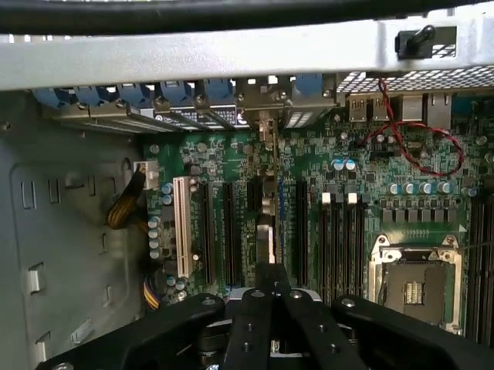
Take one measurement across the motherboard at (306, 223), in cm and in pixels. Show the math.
Physical size ≈ 28.2 cm
Edges: (148, 234), (485, 212)
Apparent size = √((485 − 148)² + (234 − 212)²) = 338 px
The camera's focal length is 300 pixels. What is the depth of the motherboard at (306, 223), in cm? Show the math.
Distance = focal length × physical size ÷ apparent size = 300 × 28.2 ÷ 338 = 25.0 cm
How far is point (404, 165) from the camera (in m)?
0.25
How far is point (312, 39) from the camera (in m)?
0.10
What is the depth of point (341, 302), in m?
0.11
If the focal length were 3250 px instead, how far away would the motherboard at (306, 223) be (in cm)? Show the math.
Distance = focal length × physical size ÷ apparent size = 3250 × 28.2 ÷ 338 = 271.2 cm
